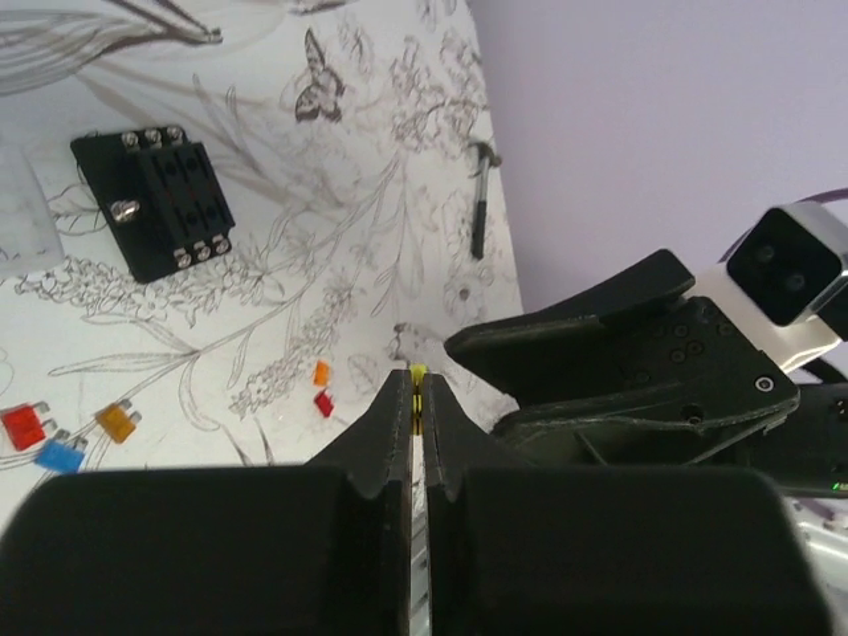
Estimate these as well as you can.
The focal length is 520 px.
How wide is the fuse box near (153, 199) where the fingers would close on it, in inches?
2.7 in.

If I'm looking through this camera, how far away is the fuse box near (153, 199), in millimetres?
296 mm.

